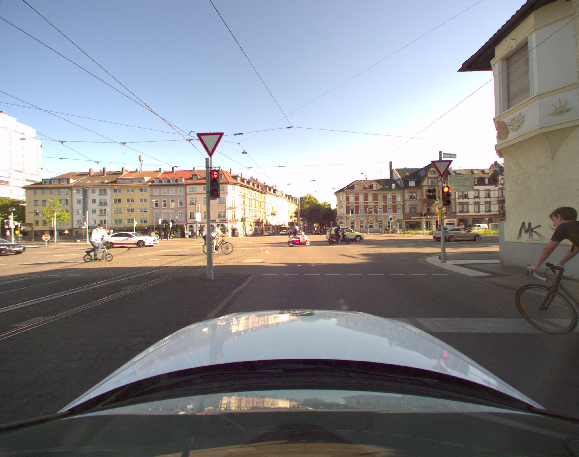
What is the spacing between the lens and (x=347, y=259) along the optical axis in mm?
10061

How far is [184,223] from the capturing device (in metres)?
58.2

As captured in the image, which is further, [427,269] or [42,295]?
[427,269]

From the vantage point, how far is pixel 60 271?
804cm

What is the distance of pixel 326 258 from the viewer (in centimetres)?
1067

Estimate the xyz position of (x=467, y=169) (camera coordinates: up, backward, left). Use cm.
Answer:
(1563, -5979, -4793)

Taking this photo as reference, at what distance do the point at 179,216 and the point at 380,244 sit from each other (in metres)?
55.9

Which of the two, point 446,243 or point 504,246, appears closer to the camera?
point 504,246

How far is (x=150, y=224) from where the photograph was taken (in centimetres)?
5833

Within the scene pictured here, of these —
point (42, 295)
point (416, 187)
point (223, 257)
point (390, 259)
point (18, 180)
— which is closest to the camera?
point (42, 295)

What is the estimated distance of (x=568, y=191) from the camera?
579cm

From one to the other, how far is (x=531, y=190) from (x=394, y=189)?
2149 inches

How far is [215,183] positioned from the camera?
20.7ft

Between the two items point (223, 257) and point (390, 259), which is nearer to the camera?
point (390, 259)

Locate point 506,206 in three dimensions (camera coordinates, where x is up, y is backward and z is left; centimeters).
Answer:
(71, -748, -737)

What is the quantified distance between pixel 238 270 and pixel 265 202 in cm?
6941

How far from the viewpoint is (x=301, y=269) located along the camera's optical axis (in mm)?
7765

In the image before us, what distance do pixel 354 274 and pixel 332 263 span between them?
6.82ft

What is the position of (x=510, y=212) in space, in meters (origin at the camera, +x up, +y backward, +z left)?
(0.48, -7.38, -7.38)

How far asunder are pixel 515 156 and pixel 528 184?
3.17 feet

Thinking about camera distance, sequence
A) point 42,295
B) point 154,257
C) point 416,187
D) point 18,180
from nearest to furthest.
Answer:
point 42,295 → point 154,257 → point 416,187 → point 18,180

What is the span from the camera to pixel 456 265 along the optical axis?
8.11 m

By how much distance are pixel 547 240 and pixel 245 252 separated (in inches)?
487
